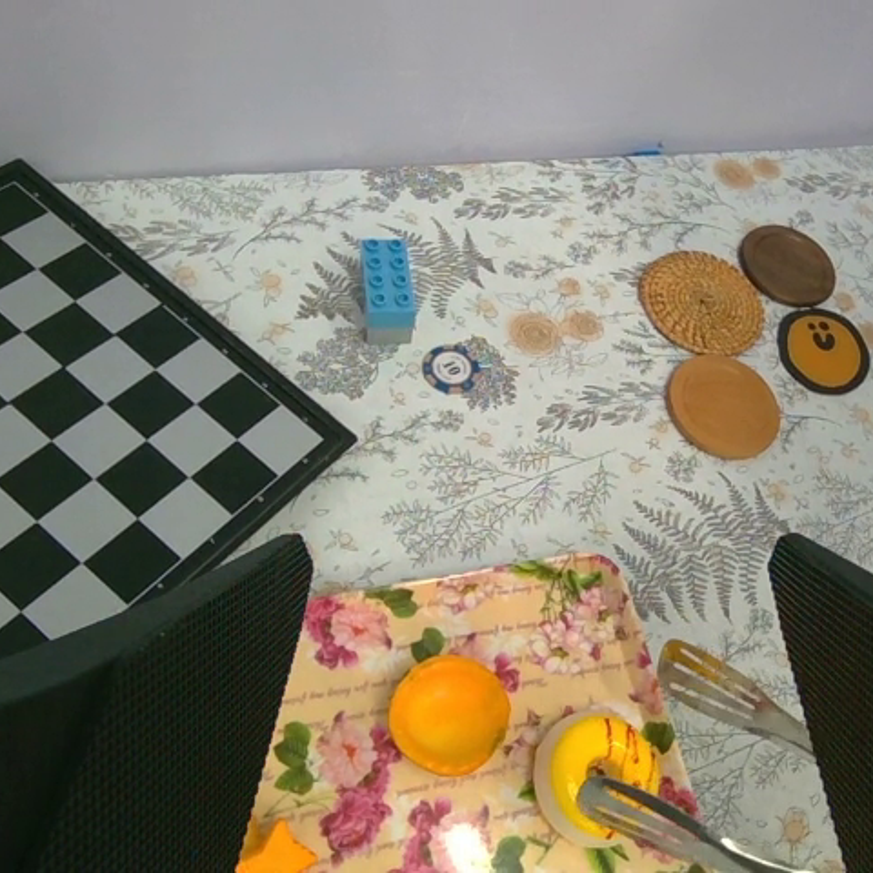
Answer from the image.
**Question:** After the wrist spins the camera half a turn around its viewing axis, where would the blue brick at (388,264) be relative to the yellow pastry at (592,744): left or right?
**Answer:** Right

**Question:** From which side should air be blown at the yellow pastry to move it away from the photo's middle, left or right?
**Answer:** Left

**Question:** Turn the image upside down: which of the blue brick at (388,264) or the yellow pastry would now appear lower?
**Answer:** The blue brick

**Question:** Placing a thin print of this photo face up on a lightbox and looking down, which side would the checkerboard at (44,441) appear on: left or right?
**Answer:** Left

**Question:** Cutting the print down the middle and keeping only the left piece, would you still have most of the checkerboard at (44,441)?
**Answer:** Yes

